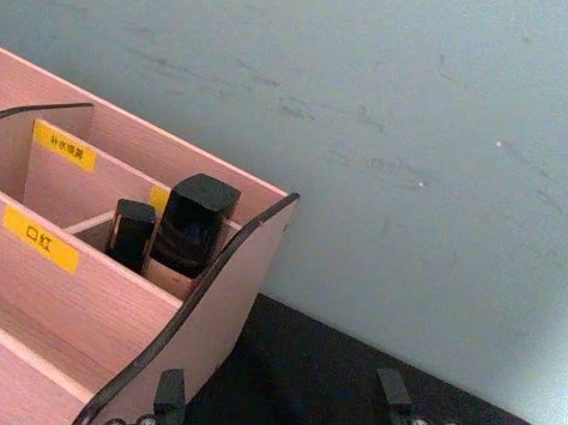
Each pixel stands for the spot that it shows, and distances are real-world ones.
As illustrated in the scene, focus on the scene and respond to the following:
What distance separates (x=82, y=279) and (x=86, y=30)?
0.905ft

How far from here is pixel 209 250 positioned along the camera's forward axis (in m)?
0.236

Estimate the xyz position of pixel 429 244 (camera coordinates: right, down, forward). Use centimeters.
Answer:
(12.1, 2.7, 39.8)

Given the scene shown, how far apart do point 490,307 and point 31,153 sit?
1.219 feet

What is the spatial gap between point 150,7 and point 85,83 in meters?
0.094

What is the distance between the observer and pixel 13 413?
0.183 metres

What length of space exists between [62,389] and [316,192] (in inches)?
10.86

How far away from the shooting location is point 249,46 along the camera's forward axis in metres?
0.382

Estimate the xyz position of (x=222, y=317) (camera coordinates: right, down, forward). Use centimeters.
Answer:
(-3.6, 6.1, 26.9)

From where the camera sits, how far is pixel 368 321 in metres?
0.433

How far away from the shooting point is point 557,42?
334mm

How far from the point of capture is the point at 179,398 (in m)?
0.143

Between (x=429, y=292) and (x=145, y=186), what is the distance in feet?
0.858

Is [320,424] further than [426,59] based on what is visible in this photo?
No

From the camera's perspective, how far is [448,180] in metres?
0.379

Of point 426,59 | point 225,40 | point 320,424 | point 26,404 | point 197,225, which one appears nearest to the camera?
point 26,404

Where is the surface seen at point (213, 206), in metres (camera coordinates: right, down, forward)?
(-0.034, -0.003, 0.226)

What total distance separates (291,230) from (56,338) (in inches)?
8.93

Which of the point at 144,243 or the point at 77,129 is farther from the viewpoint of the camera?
the point at 77,129

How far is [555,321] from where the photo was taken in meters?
0.393

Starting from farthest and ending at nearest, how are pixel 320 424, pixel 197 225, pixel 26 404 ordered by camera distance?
pixel 320 424 > pixel 197 225 > pixel 26 404

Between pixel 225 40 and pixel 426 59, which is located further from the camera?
pixel 225 40

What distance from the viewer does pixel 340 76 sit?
1.225 ft
